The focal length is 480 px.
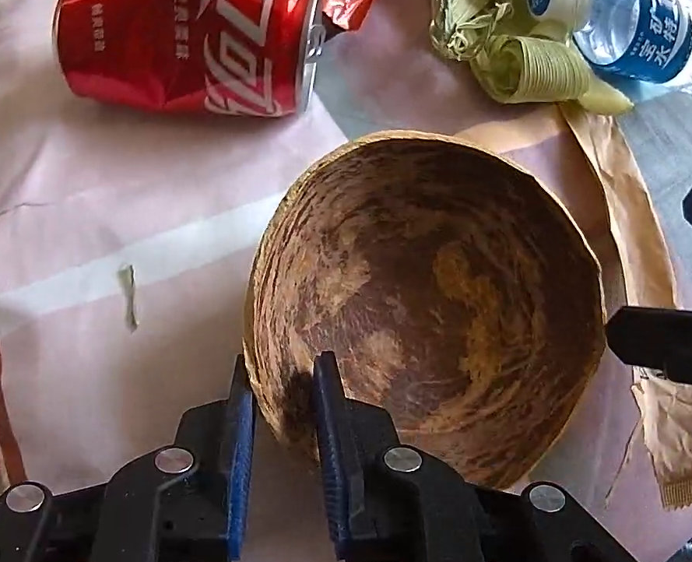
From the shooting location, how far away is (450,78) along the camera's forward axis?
0.200 m

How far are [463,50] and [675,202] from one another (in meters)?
0.130

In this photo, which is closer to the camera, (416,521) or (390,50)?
(416,521)

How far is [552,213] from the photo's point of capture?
0.445 feet

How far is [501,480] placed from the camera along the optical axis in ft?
0.405

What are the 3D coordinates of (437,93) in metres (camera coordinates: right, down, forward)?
(0.042, -0.081, 0.196)

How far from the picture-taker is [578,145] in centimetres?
19.6

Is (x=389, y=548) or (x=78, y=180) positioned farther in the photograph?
(x=78, y=180)

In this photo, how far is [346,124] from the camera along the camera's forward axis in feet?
0.598

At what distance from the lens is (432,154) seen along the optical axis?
0.132 meters

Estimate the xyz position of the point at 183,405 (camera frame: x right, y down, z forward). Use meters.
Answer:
(-0.048, 0.038, 0.134)

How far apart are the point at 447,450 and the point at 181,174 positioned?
5.09 inches

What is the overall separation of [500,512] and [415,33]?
0.209 metres

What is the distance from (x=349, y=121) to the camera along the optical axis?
183 mm

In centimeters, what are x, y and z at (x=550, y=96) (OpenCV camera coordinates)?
(9.1, -7.7, 18.3)

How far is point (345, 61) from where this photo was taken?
196 millimetres

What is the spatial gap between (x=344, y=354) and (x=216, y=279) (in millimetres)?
47

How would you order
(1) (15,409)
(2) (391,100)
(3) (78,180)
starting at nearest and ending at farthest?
1. (1) (15,409)
2. (3) (78,180)
3. (2) (391,100)

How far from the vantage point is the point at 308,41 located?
0.140m

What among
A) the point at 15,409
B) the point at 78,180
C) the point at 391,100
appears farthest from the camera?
the point at 391,100

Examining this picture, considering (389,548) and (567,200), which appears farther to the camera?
(567,200)

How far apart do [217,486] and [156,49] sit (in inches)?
5.54

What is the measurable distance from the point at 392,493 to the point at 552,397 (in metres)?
0.079
